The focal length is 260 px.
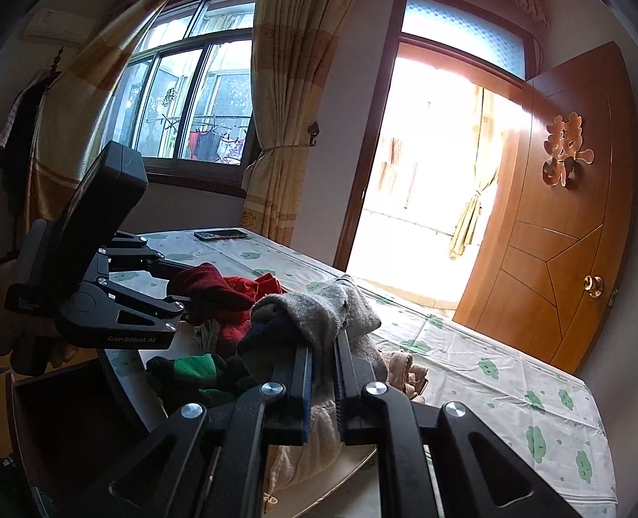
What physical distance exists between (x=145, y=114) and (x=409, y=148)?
2.560 metres

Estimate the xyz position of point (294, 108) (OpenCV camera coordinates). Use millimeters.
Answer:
(-126, -776, 1178)

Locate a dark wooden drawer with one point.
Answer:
(58, 406)

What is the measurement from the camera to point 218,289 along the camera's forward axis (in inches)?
9.34

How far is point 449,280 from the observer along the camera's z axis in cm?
272.4

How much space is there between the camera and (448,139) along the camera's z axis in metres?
2.379

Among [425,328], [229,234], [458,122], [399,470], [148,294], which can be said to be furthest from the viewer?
[458,122]

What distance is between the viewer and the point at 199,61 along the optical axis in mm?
1321

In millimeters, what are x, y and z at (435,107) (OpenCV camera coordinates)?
(1253, -1660, 2288)

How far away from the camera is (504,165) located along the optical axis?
1065 millimetres

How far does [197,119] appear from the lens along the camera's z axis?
1.478m

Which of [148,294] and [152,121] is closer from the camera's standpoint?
[148,294]

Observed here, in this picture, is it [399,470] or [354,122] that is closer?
[399,470]

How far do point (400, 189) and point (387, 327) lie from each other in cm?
250.3

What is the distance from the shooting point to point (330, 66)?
113.2 cm

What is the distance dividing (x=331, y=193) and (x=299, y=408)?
52.97 inches

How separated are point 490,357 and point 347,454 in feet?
1.232

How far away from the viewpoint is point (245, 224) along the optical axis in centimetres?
134.6
